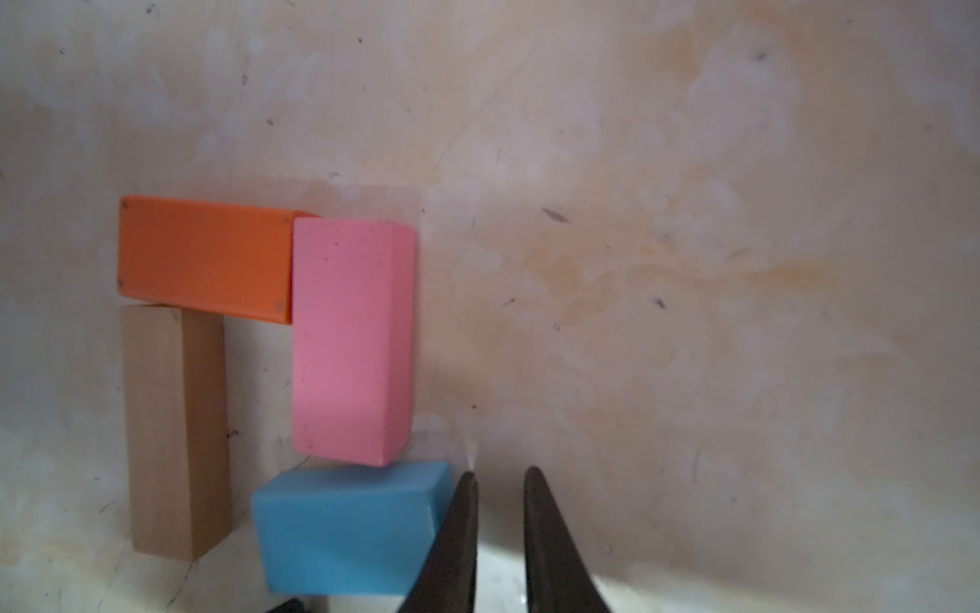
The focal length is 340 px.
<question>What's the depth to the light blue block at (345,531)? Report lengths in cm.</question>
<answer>about 9.4 cm</answer>
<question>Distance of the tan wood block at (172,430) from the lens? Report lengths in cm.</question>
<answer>about 10.6 cm</answer>
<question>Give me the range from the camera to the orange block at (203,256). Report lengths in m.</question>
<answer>about 0.098 m</answer>
